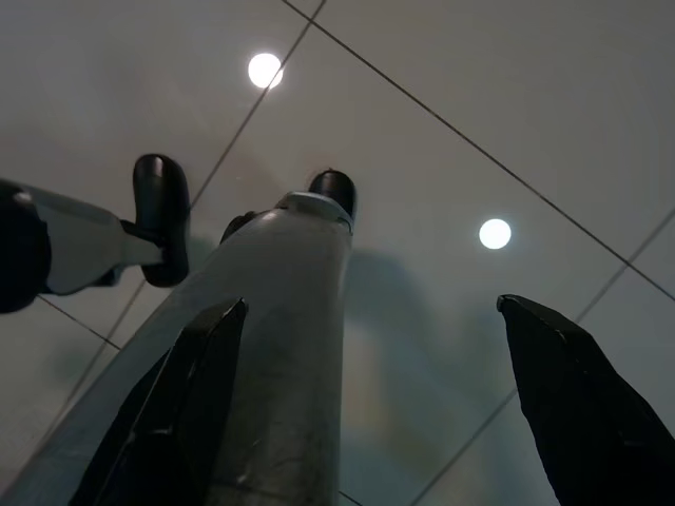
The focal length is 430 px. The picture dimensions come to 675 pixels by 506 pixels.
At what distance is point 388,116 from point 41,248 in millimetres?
432

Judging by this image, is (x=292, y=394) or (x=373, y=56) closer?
(x=292, y=394)

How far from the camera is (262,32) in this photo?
571 mm

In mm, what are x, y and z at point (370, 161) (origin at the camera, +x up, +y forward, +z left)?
(123, 599, -45)

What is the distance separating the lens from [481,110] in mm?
581

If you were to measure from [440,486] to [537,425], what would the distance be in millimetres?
699

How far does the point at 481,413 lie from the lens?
66.5 centimetres

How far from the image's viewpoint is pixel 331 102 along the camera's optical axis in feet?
1.92

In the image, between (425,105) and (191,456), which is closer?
(191,456)

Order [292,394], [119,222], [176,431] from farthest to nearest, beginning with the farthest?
[119,222]
[292,394]
[176,431]

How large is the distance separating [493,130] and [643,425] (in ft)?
1.88

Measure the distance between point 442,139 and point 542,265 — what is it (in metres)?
0.24

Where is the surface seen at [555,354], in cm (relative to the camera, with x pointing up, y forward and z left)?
(-2.1, 8.7, -4.4)

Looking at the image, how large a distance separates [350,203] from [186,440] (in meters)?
0.52

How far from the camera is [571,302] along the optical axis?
2.083 feet

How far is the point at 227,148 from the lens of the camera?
23.49 inches

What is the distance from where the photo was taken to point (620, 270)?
62.5 centimetres

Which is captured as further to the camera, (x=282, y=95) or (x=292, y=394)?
(x=282, y=95)

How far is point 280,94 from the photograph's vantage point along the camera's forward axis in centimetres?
58.2

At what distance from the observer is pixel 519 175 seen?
597 mm

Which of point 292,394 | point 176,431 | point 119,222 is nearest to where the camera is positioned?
point 176,431

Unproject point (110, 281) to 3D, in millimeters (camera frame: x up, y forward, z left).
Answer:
(-36, 473, 254)
